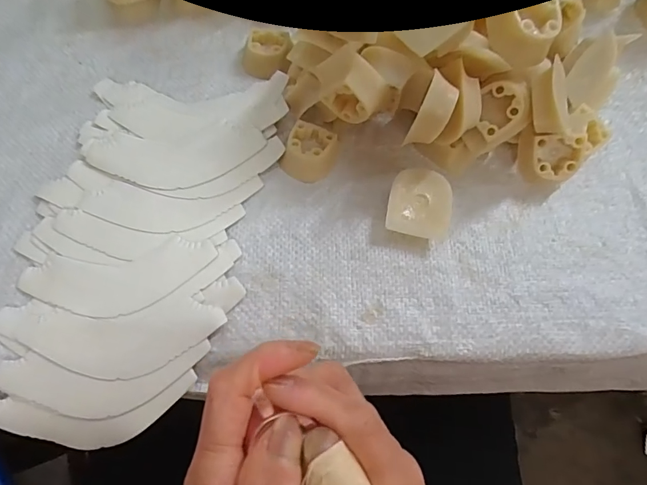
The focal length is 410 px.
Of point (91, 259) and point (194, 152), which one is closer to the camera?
point (91, 259)

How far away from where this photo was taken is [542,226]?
11.49 inches

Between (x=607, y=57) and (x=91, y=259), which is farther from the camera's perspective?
(x=607, y=57)

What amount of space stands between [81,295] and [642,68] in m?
0.451

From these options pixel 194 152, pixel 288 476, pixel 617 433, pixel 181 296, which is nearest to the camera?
pixel 288 476

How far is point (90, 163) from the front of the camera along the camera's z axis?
0.889ft

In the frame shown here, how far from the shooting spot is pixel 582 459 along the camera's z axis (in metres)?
0.908

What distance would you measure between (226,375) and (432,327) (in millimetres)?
146

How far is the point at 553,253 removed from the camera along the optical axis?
284mm

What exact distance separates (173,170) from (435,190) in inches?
6.87

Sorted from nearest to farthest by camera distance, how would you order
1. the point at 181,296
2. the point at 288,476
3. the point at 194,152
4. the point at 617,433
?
the point at 288,476, the point at 181,296, the point at 194,152, the point at 617,433

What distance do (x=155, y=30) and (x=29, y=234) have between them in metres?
0.195

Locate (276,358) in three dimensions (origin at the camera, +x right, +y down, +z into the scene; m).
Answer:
(-0.018, 0.044, 0.157)

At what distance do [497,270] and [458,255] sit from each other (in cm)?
2.6

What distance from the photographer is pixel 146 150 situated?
0.911 ft

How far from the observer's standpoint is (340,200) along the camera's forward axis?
0.286 m

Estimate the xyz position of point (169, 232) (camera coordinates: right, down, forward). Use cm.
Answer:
(-9.9, -0.6, 25.7)

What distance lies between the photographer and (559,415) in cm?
93.0

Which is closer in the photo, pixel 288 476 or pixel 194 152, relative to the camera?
pixel 288 476

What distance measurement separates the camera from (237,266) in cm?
25.8

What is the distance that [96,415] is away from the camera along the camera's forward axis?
22.2cm

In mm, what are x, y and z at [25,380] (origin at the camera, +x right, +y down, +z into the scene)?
(-169, 78, 221)

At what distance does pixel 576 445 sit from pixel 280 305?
94.3 centimetres
